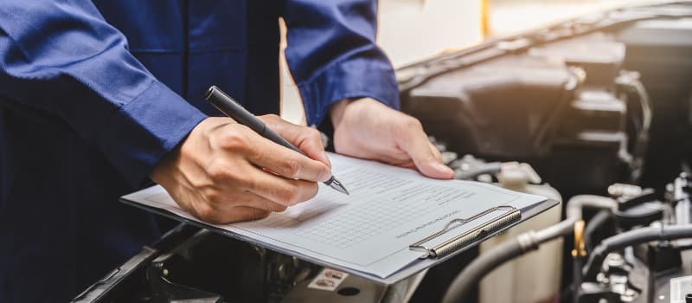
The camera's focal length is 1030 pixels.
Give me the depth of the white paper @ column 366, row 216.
about 0.832 m
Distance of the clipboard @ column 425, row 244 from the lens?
about 0.763 m
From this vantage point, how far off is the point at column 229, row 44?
about 1.064 m
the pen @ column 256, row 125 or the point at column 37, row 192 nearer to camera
the pen @ column 256, row 125
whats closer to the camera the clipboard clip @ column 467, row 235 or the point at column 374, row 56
the clipboard clip @ column 467, row 235
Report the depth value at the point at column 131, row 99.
about 0.841 m
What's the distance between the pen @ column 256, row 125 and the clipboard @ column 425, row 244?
about 0.178 m
